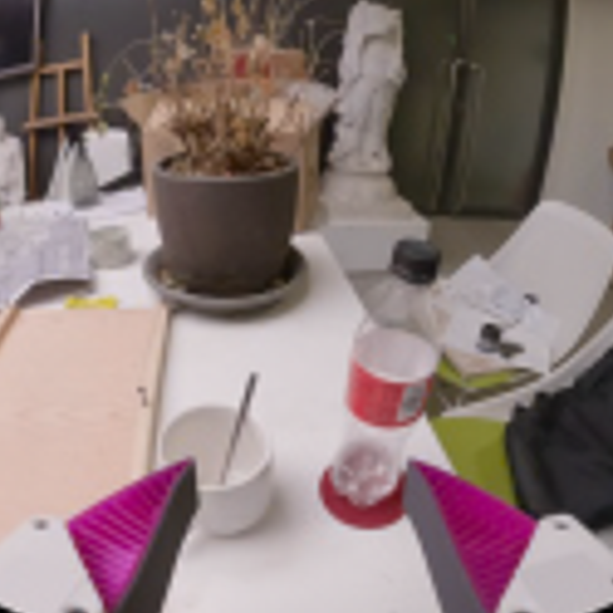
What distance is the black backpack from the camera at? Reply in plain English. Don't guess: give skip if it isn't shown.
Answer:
The estimated depth of the black backpack from the camera is 24.3 inches.
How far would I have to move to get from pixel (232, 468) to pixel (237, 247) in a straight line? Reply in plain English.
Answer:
Going straight from pixel (232, 468) to pixel (237, 247) covers 12.4 inches.
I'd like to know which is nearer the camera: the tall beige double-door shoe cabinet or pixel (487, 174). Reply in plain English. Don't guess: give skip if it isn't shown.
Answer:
skip
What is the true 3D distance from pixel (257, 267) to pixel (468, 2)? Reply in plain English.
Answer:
The Euclidean distance from pixel (257, 267) to pixel (468, 2) measures 128.1 inches.
